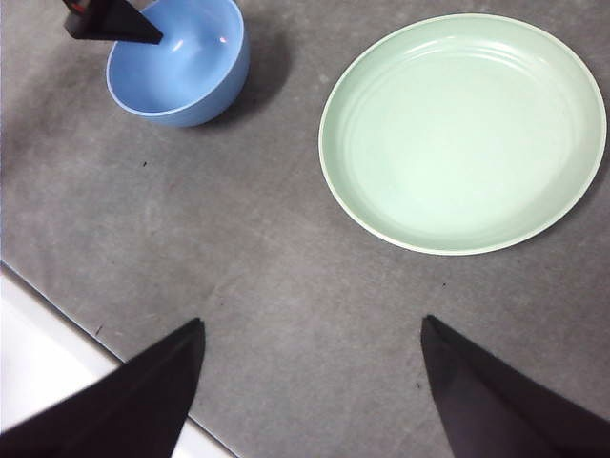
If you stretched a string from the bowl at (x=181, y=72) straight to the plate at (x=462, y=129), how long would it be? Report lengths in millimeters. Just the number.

277

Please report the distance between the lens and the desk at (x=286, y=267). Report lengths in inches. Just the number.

13.5

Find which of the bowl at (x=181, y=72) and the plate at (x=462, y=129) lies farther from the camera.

bowl

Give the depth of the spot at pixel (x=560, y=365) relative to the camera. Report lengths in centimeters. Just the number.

27.3

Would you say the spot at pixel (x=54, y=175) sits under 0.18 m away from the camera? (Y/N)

N.

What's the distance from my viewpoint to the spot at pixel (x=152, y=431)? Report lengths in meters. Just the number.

0.091

